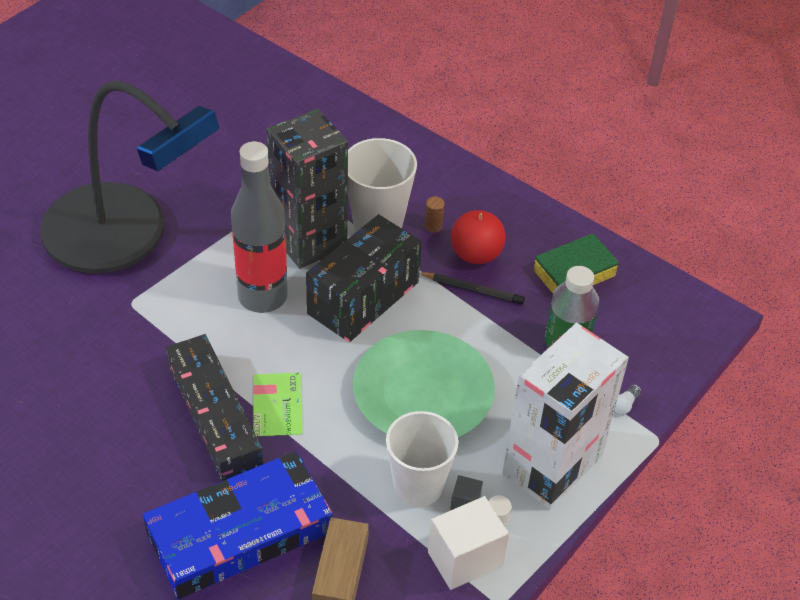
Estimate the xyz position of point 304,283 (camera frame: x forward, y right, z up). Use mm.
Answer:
(1602, -116, 20)

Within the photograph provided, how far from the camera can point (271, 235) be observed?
1.477 metres

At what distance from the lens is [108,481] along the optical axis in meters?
1.407

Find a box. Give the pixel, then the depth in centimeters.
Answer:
(563, 414), 128.3 centimeters

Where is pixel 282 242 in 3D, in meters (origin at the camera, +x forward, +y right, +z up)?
(1.504, -0.134, 0.065)

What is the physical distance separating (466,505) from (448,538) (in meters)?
0.043

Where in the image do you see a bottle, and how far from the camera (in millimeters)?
[572,304], 1466 millimeters

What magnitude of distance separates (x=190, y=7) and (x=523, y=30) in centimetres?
128.8

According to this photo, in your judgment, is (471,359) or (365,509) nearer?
(365,509)

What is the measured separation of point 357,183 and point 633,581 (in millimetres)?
922

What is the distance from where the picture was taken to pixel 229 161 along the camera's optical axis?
68.48 inches

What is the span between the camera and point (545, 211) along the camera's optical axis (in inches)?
66.90

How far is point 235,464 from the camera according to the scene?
1396 mm

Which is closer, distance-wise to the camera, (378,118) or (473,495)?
(473,495)

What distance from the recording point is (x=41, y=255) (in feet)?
5.306

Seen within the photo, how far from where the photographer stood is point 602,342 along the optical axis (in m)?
1.330

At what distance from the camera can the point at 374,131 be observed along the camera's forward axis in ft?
5.868

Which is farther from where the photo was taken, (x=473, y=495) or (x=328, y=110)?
(x=328, y=110)

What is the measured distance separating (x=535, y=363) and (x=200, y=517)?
0.372 metres
